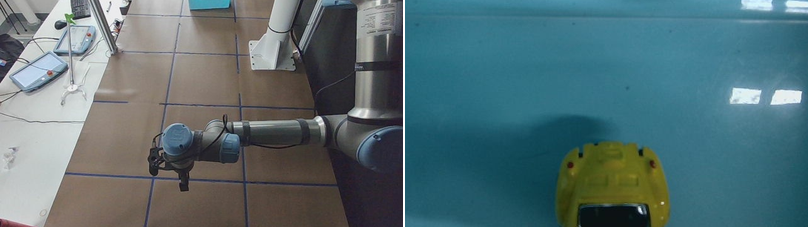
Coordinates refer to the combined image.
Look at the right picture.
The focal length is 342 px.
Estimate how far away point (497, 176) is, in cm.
17.4
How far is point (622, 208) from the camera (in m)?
0.116
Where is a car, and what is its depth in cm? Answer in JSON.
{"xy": [612, 218], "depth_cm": 11.5}
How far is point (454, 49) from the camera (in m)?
0.161
